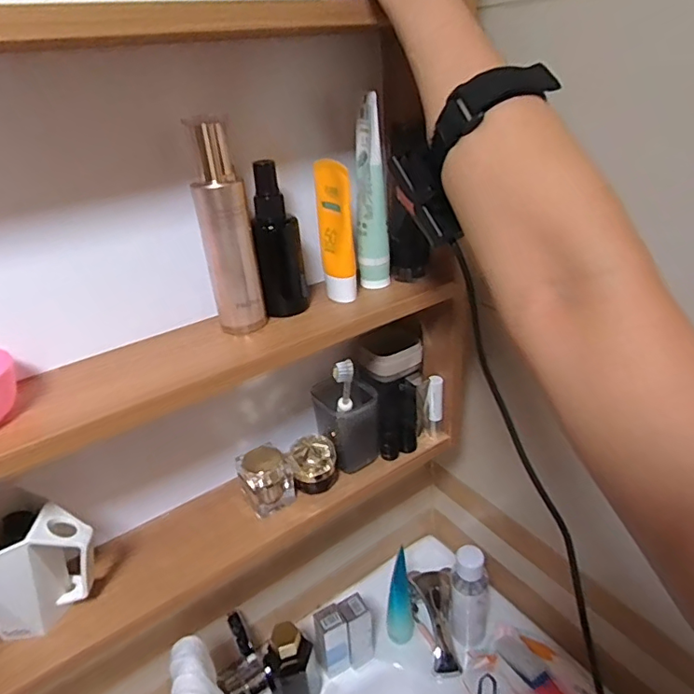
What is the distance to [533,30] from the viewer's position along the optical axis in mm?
464

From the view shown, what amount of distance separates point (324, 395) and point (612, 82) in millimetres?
382

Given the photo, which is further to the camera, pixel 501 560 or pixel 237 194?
pixel 501 560

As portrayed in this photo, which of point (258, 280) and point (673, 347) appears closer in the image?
point (673, 347)

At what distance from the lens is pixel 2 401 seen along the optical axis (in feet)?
1.212

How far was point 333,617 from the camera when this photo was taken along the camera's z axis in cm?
68.2

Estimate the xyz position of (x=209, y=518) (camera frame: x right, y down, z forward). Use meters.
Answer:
(-0.141, 0.175, 0.531)

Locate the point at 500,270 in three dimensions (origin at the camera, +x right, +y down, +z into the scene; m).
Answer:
(0.084, -0.042, 0.283)

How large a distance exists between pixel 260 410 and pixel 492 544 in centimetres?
44.1

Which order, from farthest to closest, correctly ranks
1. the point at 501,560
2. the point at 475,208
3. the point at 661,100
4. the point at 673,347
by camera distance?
the point at 501,560 → the point at 661,100 → the point at 475,208 → the point at 673,347

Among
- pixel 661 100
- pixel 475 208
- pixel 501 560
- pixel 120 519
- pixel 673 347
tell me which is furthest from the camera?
pixel 501 560

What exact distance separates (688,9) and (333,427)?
463 mm

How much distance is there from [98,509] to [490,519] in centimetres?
53.1

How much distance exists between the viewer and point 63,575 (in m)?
0.453

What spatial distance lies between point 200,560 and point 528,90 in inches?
18.69

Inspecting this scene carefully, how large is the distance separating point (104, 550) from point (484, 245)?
1.499 ft

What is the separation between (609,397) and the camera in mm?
226

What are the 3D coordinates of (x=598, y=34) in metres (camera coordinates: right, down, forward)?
(0.204, -0.254, 0.420)

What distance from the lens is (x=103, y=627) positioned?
46.1 cm

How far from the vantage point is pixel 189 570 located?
49.4 cm

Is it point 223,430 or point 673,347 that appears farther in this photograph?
point 223,430

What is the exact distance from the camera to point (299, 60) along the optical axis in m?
0.464

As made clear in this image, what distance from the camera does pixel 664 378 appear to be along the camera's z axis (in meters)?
0.216
